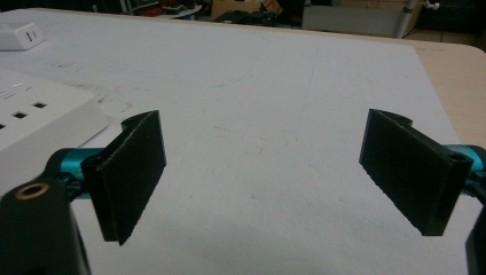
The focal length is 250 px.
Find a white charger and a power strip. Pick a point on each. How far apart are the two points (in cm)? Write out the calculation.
White charger: at (21, 36), depth: about 34.5 cm
Power strip: at (53, 117), depth: about 16.9 cm
Offset in the image plane: about 21.9 cm
Depth offset = 34.5 - 16.9 = 17.6 cm
Straight-line distance = sqrt(offset in the image plane^2 + depth offset^2) = sqrt(21.9^2 + 17.6^2) = 28.1 cm
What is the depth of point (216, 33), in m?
0.397
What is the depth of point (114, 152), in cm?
7.0
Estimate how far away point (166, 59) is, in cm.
32.1
